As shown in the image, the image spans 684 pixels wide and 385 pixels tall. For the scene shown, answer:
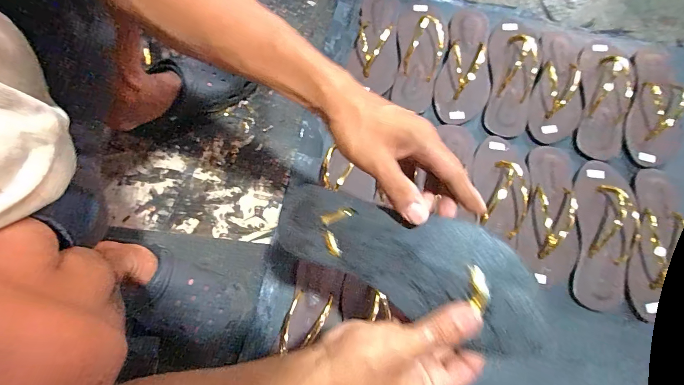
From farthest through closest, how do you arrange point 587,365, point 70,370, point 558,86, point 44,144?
1. point 558,86
2. point 587,365
3. point 44,144
4. point 70,370

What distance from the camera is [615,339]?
493 millimetres

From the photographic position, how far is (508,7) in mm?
633

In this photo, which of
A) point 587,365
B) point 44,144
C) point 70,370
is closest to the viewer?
point 70,370

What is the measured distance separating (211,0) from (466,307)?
308 millimetres

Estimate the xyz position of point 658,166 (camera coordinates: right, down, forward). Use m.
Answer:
(0.529, -0.044, 0.556)

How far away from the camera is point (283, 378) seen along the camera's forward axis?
0.259m

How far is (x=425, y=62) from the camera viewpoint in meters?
0.604

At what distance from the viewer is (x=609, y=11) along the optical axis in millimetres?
643

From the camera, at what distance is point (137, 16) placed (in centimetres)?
27.1

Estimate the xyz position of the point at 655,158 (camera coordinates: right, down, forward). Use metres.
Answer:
(0.523, -0.057, 0.554)

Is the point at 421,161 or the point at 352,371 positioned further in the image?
the point at 421,161

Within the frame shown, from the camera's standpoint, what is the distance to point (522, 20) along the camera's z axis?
62.4 cm

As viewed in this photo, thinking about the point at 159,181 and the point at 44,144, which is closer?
the point at 44,144

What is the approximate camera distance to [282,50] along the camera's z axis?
0.888 feet

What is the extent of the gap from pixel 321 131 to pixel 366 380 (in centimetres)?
41.6

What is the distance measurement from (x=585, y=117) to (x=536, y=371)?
0.426m

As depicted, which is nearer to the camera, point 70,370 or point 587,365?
point 70,370

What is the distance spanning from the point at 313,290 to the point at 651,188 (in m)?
0.582

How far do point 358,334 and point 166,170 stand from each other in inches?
18.92

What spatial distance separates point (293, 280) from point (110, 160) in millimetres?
378

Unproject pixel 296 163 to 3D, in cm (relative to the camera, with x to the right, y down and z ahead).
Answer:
(-7.7, -4.9, 56.6)

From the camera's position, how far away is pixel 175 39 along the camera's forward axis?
0.915ft
